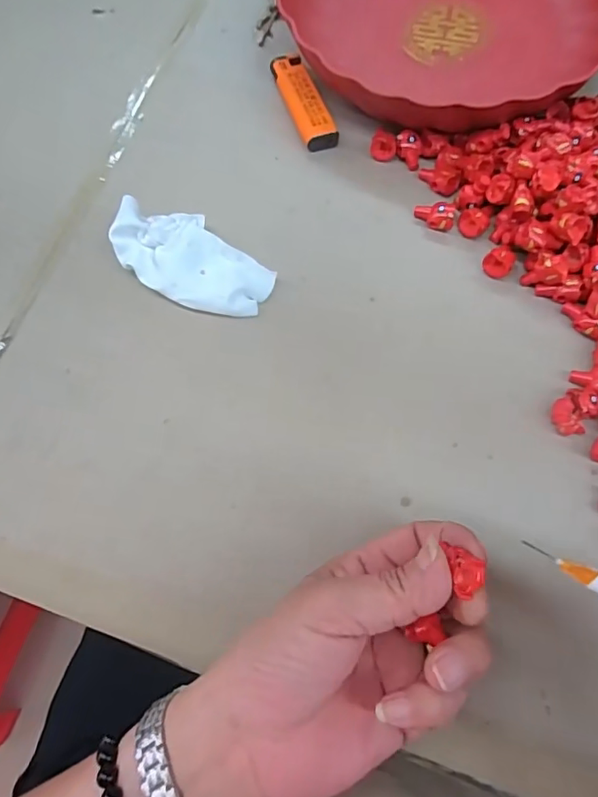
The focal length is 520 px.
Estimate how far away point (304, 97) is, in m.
0.362
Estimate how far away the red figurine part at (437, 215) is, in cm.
33.3
